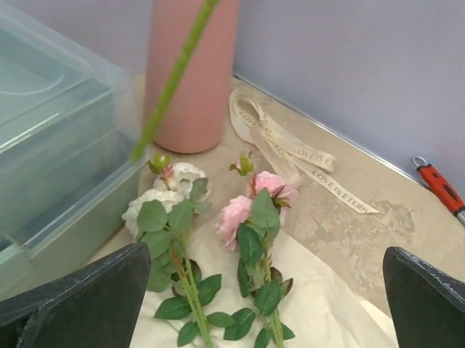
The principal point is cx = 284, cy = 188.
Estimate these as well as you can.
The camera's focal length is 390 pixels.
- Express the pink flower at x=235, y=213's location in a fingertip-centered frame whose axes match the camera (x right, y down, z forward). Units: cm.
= [-5.3, 0.6, 33.3]
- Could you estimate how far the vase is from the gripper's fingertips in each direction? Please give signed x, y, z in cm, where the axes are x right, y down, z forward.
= [-12.8, -10.4, 41.3]
